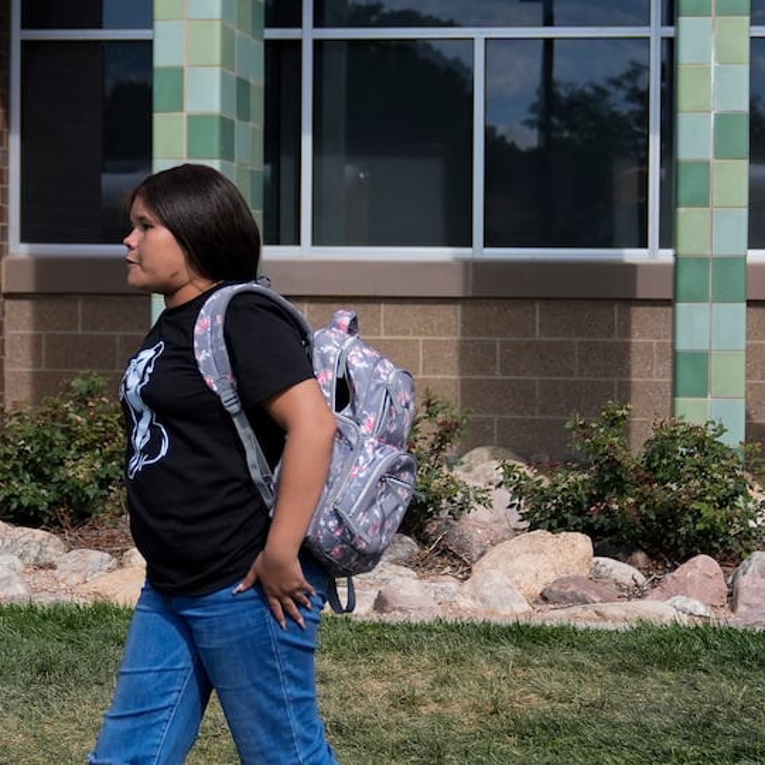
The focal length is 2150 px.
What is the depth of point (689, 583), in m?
8.664
